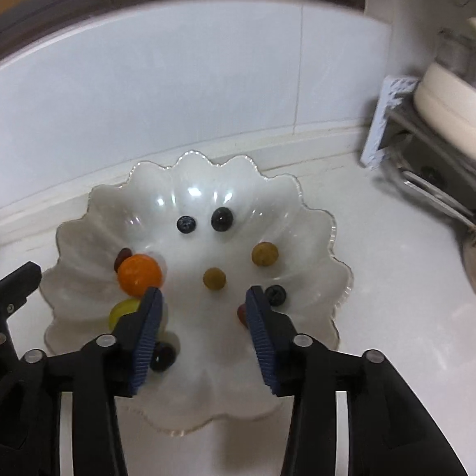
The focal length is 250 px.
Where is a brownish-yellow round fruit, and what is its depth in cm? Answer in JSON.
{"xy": [264, 254], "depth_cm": 25.2}
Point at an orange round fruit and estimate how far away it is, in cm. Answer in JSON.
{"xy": [139, 272], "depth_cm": 23.8}
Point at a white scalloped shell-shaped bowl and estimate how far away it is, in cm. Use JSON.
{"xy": [214, 378], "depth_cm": 18.8}
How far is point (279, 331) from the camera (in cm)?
8.3
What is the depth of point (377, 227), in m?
0.288
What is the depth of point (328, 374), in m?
0.059
